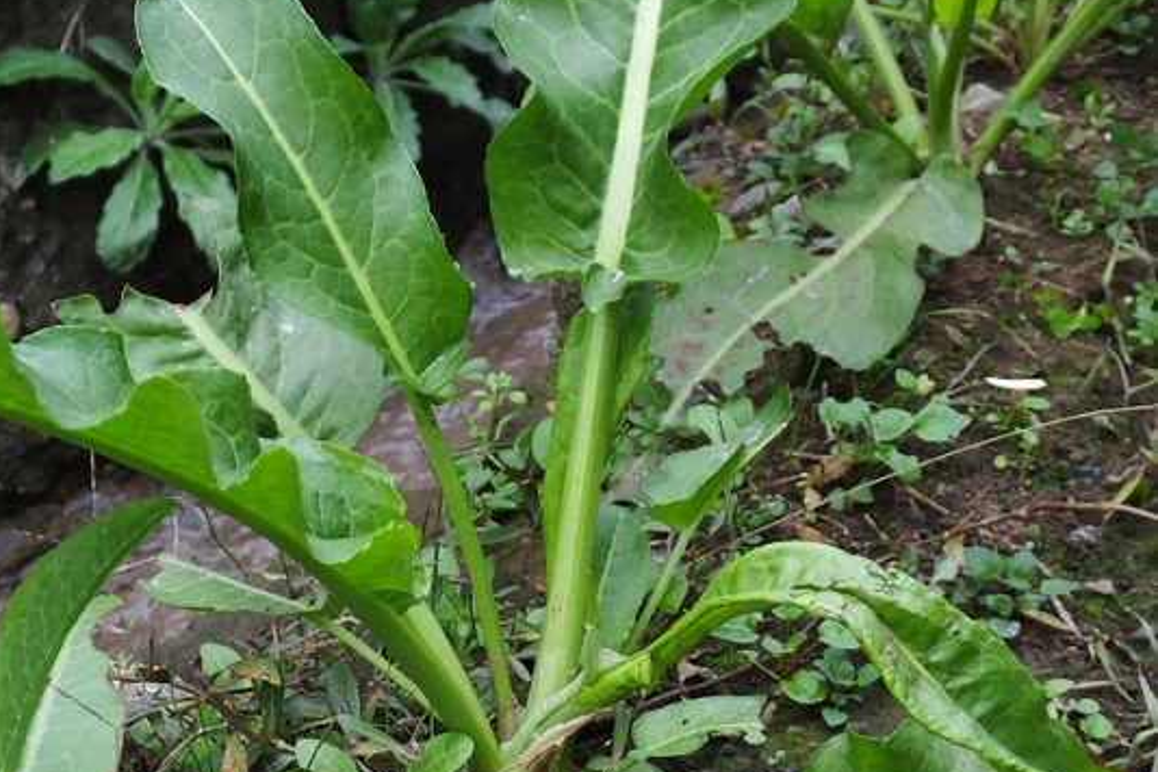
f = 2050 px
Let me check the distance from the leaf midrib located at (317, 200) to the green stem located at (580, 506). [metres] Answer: About 0.156 metres
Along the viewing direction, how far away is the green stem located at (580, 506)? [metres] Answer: About 0.784 metres
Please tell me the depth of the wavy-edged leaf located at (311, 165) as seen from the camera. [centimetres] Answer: About 79.9 centimetres
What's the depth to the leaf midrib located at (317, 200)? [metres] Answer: About 0.798 metres
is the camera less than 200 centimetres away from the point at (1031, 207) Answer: Yes
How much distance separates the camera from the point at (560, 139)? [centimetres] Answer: About 82.1 centimetres
